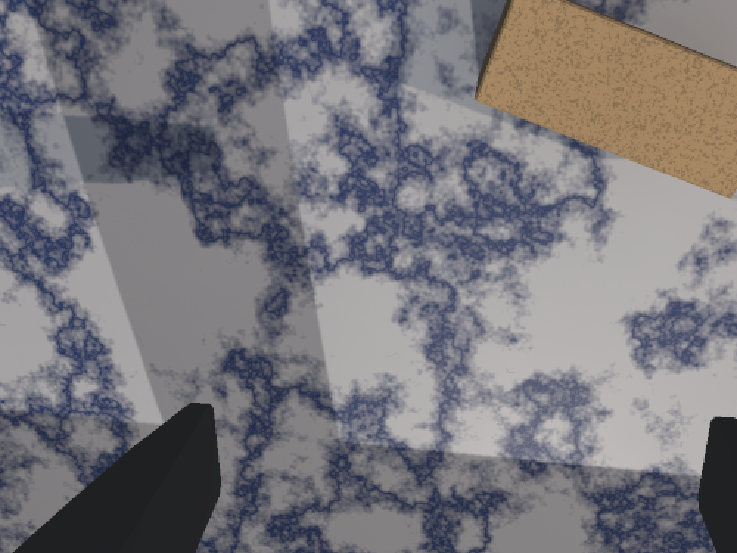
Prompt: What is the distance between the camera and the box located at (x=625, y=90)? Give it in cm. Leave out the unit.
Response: 24.1

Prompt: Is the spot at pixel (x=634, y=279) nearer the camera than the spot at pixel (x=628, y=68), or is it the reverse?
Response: spot at pixel (x=628, y=68)

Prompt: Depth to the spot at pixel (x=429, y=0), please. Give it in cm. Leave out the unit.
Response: 29.5

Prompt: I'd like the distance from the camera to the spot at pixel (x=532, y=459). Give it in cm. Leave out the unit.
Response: 36.4

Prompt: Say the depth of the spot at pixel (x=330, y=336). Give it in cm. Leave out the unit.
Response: 35.6

